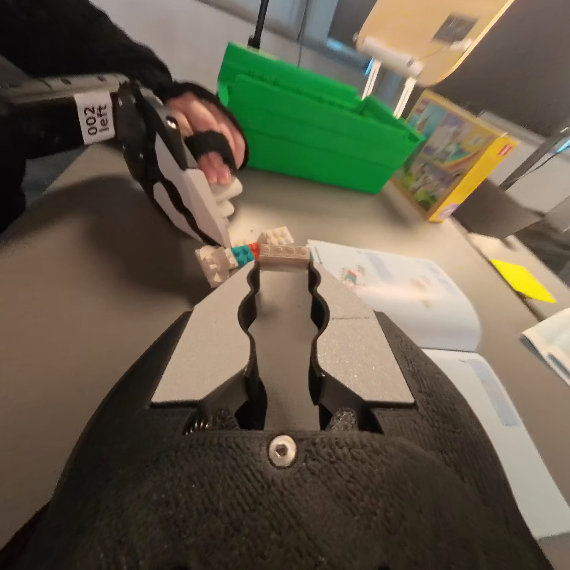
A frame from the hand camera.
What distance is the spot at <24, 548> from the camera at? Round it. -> Its depth is about 10 cm.
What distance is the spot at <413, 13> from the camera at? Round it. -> Its depth is about 50 cm.
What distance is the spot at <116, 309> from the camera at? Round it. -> Its depth is about 17 cm.
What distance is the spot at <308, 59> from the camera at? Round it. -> Its depth is about 229 cm.
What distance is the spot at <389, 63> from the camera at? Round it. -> Its depth is about 52 cm.
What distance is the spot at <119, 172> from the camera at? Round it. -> Its depth is about 26 cm.
